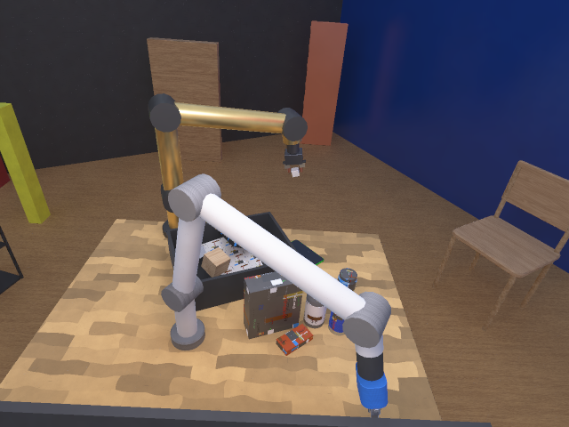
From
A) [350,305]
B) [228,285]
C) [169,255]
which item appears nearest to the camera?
[350,305]

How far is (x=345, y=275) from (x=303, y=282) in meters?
0.475

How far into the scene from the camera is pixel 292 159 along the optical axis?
1458 millimetres

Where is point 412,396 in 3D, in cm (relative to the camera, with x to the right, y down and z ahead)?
(33.9, 48.6, 95.7)

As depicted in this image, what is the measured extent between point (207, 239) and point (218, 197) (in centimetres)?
65.7

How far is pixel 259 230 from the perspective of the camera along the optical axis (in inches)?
28.49

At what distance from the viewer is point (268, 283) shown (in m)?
0.998

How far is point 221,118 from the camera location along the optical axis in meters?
1.251

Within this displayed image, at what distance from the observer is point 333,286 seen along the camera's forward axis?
0.704m

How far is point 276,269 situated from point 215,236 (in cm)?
70.7

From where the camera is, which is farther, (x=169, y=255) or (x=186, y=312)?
(x=169, y=255)

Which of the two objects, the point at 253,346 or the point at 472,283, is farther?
the point at 472,283

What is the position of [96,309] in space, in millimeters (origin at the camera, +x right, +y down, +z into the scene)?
(-589, 300, 1128)

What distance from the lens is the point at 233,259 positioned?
4.099 feet

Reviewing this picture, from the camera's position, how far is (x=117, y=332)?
106.2 centimetres

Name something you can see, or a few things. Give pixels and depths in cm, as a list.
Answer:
- box (270, 304): 101.9 cm
- block (215, 262): 113.8 cm

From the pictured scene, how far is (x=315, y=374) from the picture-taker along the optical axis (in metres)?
0.990

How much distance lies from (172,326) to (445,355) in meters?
1.568
